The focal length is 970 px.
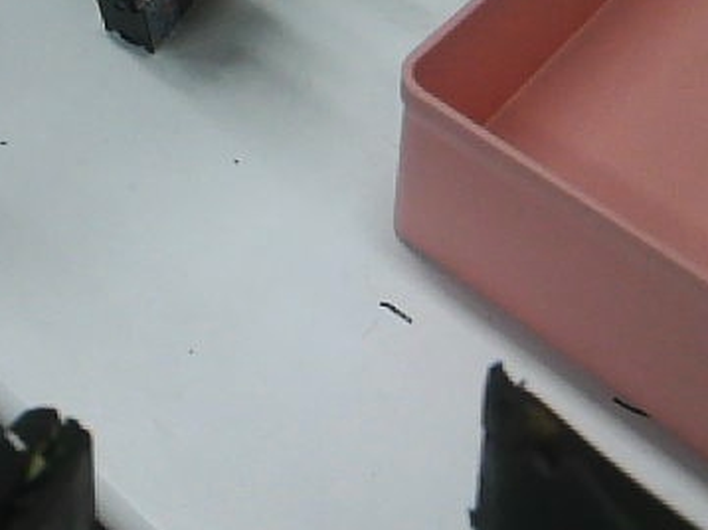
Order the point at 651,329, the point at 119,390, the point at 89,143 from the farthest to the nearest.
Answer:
the point at 89,143, the point at 119,390, the point at 651,329

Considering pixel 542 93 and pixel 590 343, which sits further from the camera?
pixel 542 93

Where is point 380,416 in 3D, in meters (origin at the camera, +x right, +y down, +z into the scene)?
(0.010, 0.059, 0.386)

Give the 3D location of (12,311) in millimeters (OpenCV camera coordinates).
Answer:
(-139, 19, 388)

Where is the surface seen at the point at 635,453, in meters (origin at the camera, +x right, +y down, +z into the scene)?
(0.107, 0.071, 0.391)

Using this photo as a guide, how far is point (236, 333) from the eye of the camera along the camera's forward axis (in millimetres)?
396

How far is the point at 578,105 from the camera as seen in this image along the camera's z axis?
0.47m

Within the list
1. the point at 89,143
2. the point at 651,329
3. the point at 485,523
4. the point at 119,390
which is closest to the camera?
the point at 485,523

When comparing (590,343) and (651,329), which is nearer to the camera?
(651,329)

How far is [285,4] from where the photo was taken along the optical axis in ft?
1.62

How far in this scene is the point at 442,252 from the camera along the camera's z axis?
0.41 metres

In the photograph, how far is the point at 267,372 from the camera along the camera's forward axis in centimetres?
38.9

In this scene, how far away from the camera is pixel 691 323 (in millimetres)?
334

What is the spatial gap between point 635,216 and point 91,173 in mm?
242

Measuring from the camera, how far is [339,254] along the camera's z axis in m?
0.42

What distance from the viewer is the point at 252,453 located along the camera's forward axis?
371 millimetres

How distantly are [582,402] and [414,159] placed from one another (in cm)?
11.8

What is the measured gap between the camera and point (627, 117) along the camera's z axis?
0.47 m

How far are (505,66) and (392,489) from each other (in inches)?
7.45

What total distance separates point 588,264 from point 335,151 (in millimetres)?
146

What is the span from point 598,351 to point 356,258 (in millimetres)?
104

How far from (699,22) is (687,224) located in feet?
0.42

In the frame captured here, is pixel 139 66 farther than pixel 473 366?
Yes
